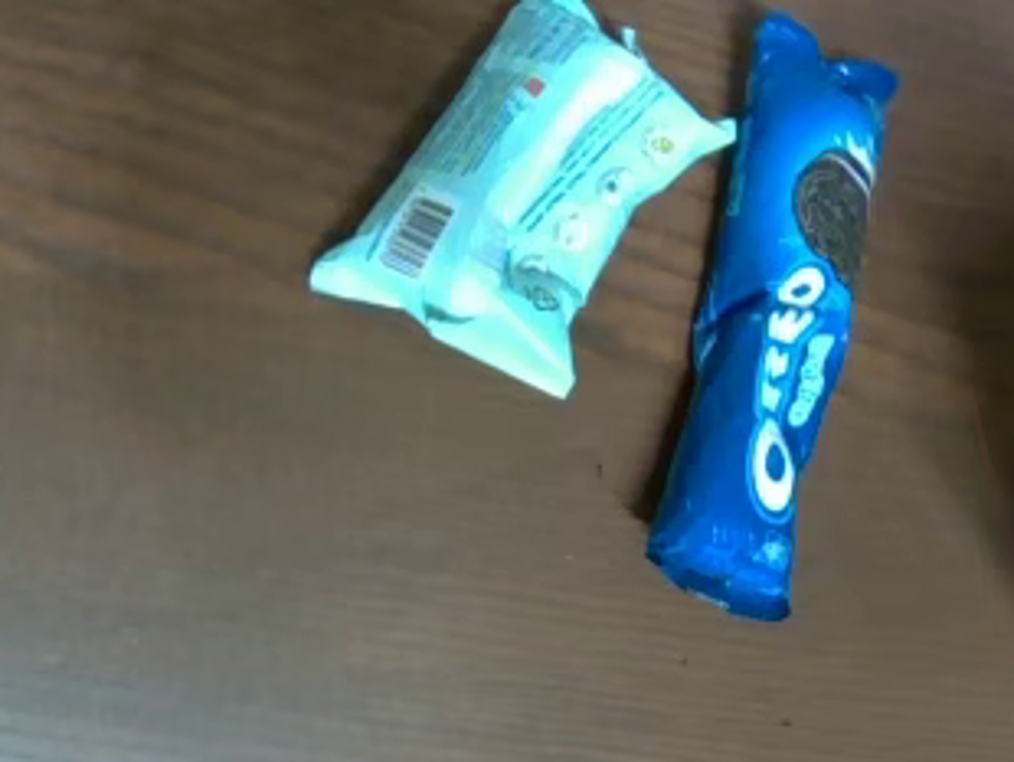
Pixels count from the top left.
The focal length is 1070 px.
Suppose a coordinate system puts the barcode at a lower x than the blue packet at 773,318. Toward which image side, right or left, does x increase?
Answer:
right
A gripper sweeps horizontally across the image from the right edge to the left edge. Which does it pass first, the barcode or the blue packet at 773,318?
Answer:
the blue packet
